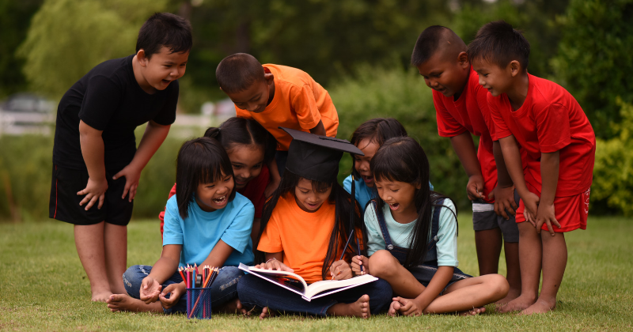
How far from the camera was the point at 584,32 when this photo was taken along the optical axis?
1523 centimetres

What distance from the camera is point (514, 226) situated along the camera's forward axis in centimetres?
728

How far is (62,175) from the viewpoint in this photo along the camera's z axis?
24.5 feet

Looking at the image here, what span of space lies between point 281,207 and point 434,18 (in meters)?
36.8

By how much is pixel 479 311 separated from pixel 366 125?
76.2 inches

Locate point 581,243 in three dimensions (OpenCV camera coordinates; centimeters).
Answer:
(288, 84, 1180)

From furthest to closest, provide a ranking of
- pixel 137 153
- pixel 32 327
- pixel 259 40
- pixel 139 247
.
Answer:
pixel 259 40
pixel 139 247
pixel 137 153
pixel 32 327

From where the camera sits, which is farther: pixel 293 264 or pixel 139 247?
pixel 139 247

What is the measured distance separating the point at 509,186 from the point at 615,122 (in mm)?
8874

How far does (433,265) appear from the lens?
6719 millimetres

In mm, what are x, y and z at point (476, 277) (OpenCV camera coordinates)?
(943, 659, 6387)

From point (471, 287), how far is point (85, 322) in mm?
2163

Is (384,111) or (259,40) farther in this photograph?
(259,40)

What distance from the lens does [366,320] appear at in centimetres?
574

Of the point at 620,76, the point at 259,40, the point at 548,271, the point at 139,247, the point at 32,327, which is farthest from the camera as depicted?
the point at 259,40

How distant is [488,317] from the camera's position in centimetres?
591

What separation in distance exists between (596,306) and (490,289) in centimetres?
91

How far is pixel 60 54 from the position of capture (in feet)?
95.1

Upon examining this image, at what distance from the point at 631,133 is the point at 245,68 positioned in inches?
371

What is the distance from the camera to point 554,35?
3437cm

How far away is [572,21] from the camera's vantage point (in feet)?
50.9

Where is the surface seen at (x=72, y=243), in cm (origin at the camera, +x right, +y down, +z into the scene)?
(-272, 86, 1209)

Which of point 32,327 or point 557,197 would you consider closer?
point 32,327
